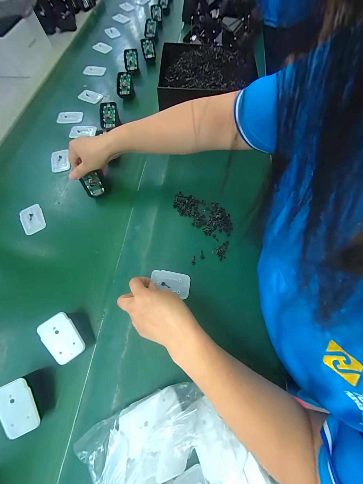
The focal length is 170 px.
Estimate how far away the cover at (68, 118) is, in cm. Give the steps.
Edge pixels: (57, 117), (83, 117)
Physical size ≈ 7.3 cm
Apparent size = 83 − 57 = 26 px
Depth = focal length × physical size ÷ apparent size = 170 × 7.3 ÷ 26 = 47.7 cm
